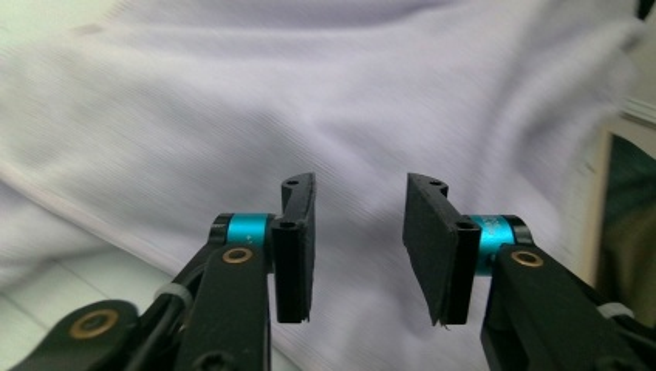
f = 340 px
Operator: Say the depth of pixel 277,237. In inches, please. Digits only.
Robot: 3.0
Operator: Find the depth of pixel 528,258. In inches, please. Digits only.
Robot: 3.0
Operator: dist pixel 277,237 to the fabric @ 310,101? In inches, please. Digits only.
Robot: 4.6
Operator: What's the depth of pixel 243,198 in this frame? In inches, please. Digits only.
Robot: 6.3
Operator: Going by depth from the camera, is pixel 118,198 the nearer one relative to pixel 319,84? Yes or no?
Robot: Yes
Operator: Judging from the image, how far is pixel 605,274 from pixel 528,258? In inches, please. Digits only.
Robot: 8.7
